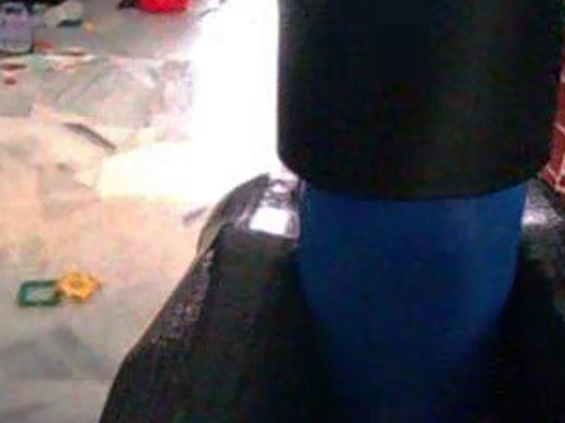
i need the depth for the spot at pixel [69, 360]
A: 85 cm
B: 125 cm
Answer: B
Give me the range from the camera to the blue broom handle at [407, 286].
A: 6 cm
B: 3 cm
Answer: A
Pick the farther one: the spot at pixel [285, 238] or the spot at pixel [38, 264].
A: the spot at pixel [38, 264]
B: the spot at pixel [285, 238]
Answer: A
Find the depth of the spot at pixel [62, 336].
A: 282 cm
B: 129 cm
Answer: B
Tell me how far into the scene the spot at pixel [342, 310] sits, measured from the camera.
A: 4 cm
B: 6 cm
Answer: B
What's the camera depth reading for the spot at pixel [393, 188]?
A: 9 cm
B: 4 cm
C: 6 cm
Answer: C
How far away does the spot at pixel [430, 316] sit from the point where this was shot?
A: 3 cm
B: 7 cm
Answer: B
